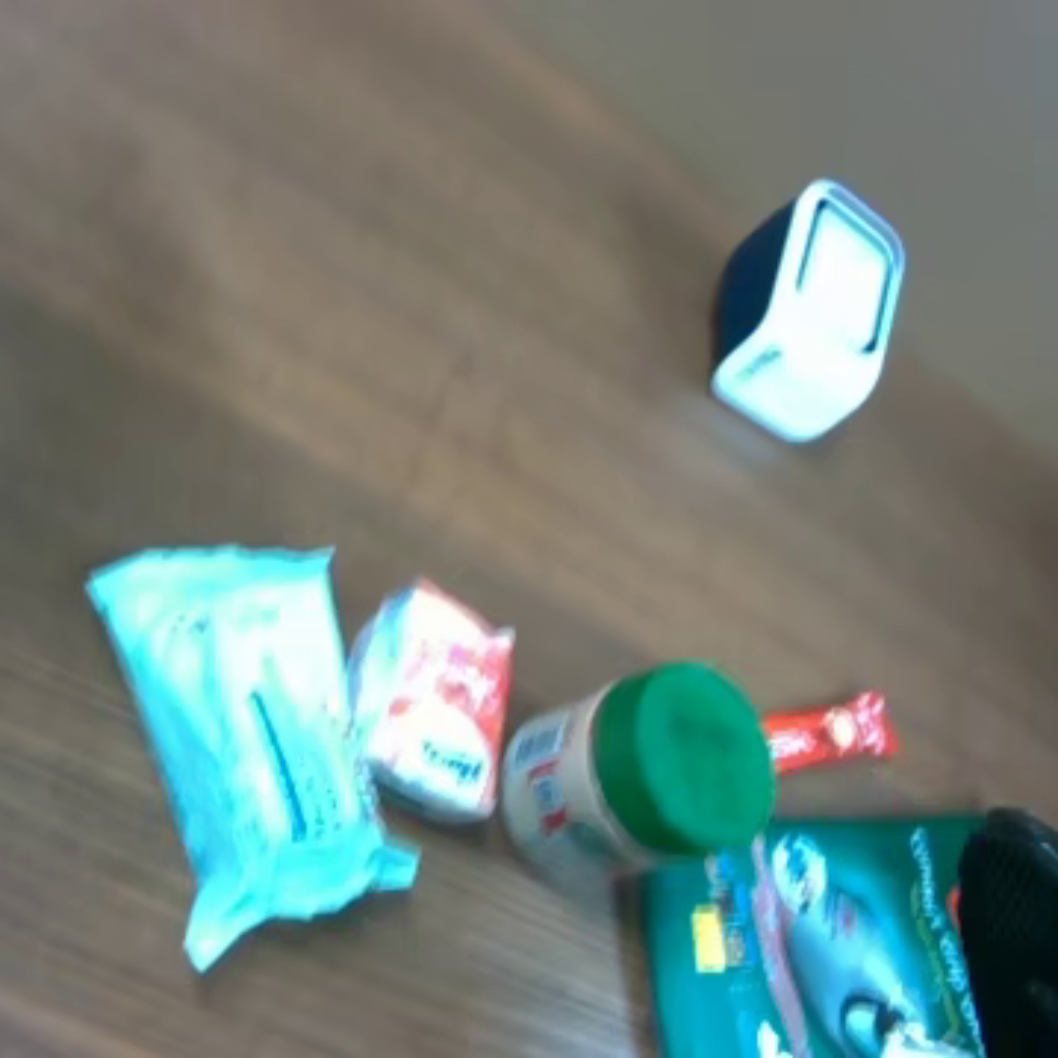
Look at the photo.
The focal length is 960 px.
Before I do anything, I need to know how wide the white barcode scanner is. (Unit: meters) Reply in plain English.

Looks like 0.102 meters.

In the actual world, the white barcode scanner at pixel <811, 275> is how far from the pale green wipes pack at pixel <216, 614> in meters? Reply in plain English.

Roughly 0.402 meters.

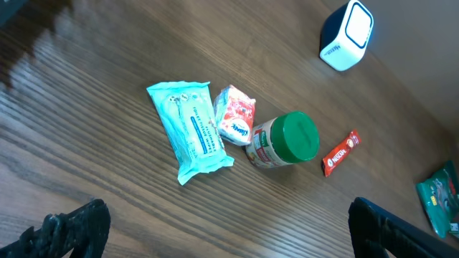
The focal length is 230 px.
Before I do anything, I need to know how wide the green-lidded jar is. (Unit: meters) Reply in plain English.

Looks like 0.061 meters.

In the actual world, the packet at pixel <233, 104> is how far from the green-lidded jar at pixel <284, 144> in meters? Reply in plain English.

Roughly 0.088 meters.

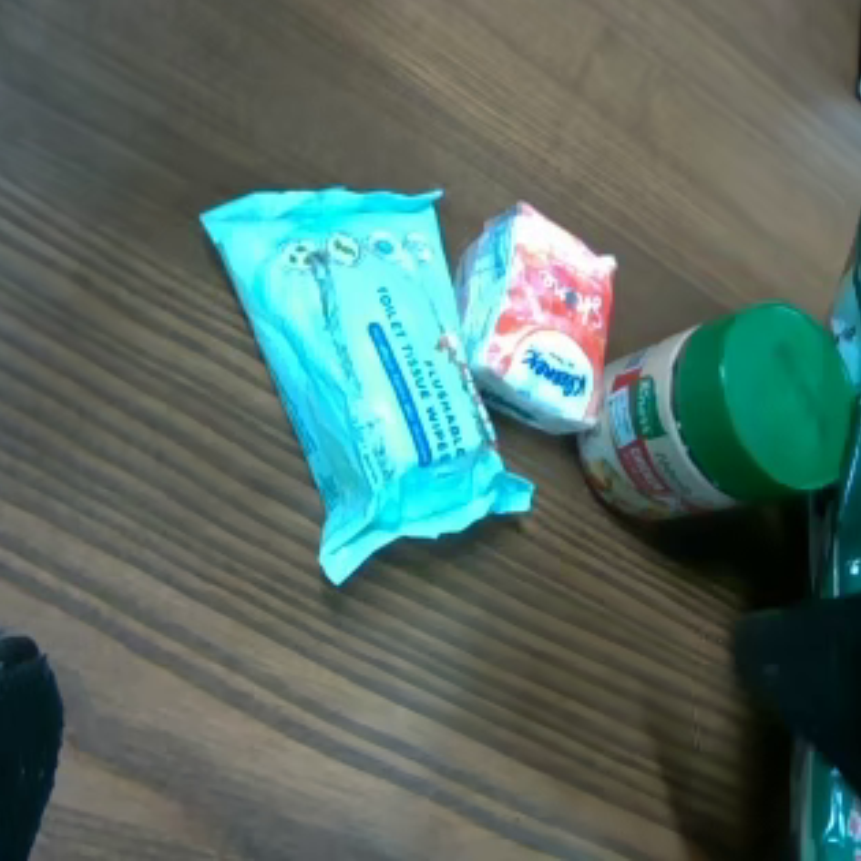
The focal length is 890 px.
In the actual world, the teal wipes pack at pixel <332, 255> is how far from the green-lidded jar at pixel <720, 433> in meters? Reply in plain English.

Roughly 0.137 meters.

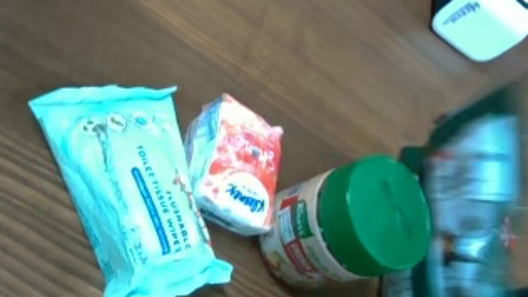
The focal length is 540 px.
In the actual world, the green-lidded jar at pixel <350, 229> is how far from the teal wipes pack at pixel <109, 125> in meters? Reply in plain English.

Roughly 0.137 meters.

